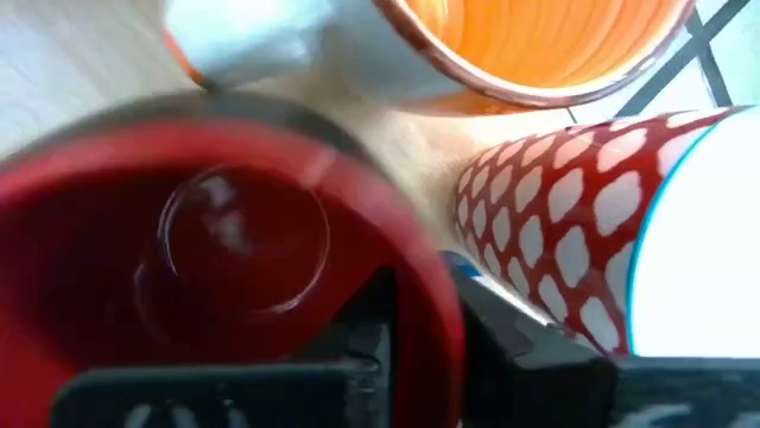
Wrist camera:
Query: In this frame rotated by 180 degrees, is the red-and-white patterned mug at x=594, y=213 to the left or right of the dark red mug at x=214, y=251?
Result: left
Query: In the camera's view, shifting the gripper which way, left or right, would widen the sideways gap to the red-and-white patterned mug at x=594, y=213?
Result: left
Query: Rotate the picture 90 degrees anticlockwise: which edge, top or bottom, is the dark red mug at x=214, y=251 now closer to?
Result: bottom
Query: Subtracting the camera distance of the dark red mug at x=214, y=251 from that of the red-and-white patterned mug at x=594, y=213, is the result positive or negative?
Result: negative
